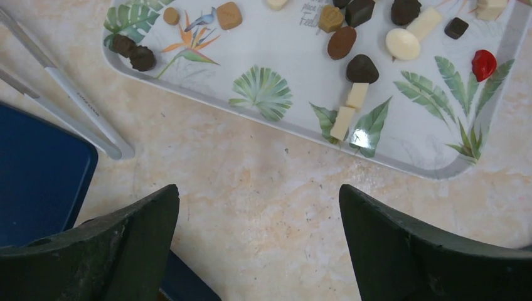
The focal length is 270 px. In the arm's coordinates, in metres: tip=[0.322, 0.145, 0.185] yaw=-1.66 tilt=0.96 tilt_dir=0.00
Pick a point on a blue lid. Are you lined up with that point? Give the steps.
Blue lid: at (49, 159)
Where the gripper would land, going straight down: (279, 182)
Offset right in the image ≈ -0.289 m
Offset up in the image ≈ 0.026 m
Image right, in the arm's axes = (cos(yaw), sin(yaw)) = (cos(-1.66), sin(-1.66)) = (-0.089, -0.996)
Image up, in the arm's axes = (-sin(yaw), cos(yaw)) = (0.996, -0.089)
Move = offset right × image right + offset up × image up = -0.289 × (-0.089, -0.996) + 0.026 × (0.996, -0.089) = (0.052, 0.286) m
Goal = tip + move = (0.322, 0.145) + (0.052, 0.286) = (0.374, 0.431) m
Length of the move = √(0.052² + 0.286²) = 0.291 m
Lined up (within 0.02 m)? 0.291 ≥ 0.02, so no
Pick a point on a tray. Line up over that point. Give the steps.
Tray: at (257, 69)
Where the gripper would land, going straight down: (279, 182)
Offset right in the image ≈ -0.025 m
Offset up in the image ≈ 0.131 m
Image right, in the arm's axes = (cos(yaw), sin(yaw)) = (cos(-1.66), sin(-1.66)) = (-0.089, -0.996)
Image up, in the arm's axes = (-sin(yaw), cos(yaw)) = (0.996, -0.089)
Move = offset right × image right + offset up × image up = -0.025 × (-0.089, -0.996) + 0.131 × (0.996, -0.089) = (0.133, 0.013) m
Goal = tip + move = (0.322, 0.145) + (0.133, 0.013) = (0.455, 0.158) m
Length of the move = √(0.133² + 0.013²) = 0.134 m
Lined up already (within 0.02 m)? 0.134 ≥ 0.02, so no
